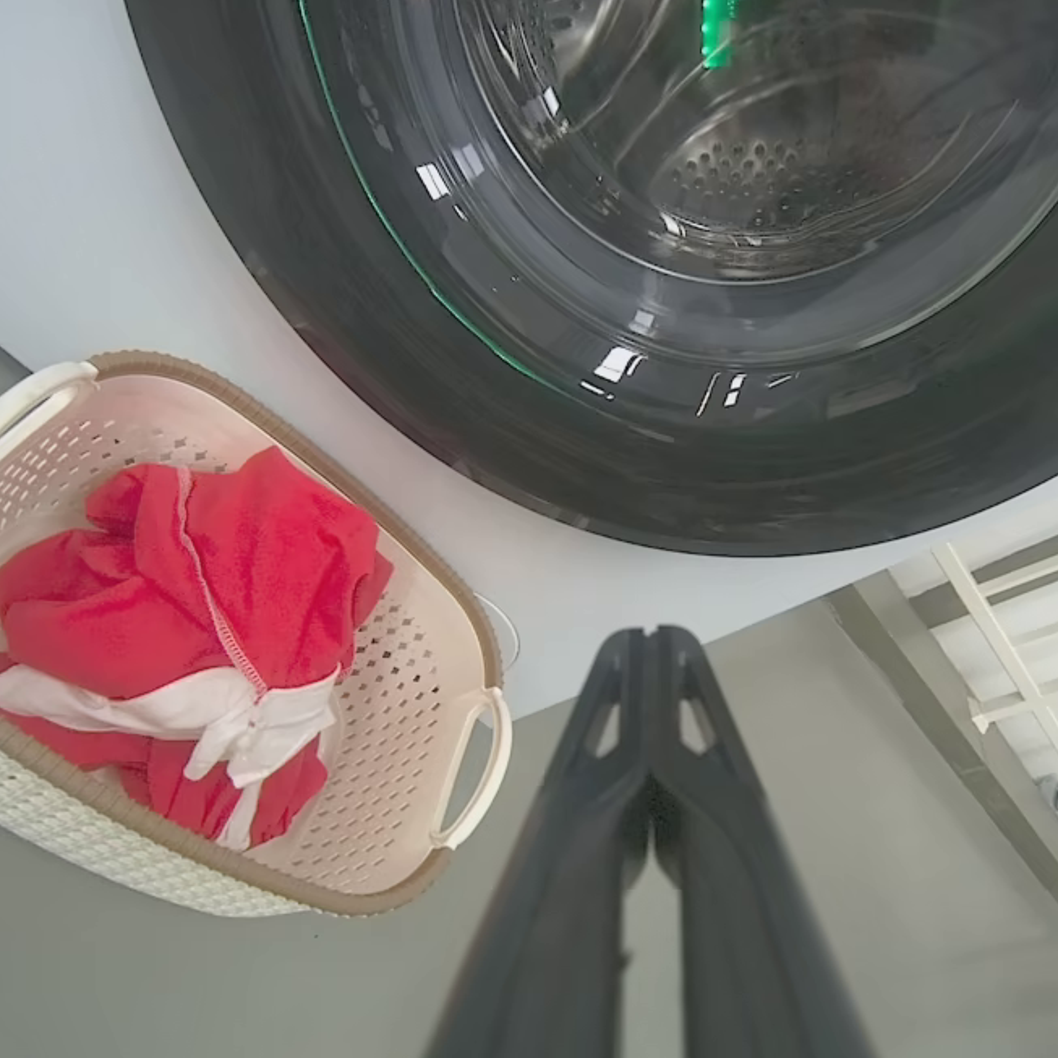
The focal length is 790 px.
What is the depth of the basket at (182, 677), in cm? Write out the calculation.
True size ≈ 24.4 cm
Edge pixels: (63, 856), (328, 459)
Size in pixels = sqrt((328 - 63)^2 + (856 - 459)^2) = 477 px
Distance = focal length * true size / size in pixels = 790 * 24.4 / 477 = 40.4 cm
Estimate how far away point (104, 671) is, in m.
0.366
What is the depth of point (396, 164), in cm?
35.0
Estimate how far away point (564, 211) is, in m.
0.404
